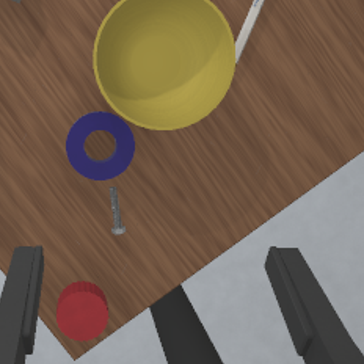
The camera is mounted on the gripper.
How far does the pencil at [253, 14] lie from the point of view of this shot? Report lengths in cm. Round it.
45

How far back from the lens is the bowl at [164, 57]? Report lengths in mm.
444

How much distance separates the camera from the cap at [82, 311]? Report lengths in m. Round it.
0.45

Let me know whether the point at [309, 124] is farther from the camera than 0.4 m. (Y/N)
Y

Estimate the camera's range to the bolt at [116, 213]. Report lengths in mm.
456

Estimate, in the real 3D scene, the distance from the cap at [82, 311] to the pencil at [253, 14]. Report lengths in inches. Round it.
13

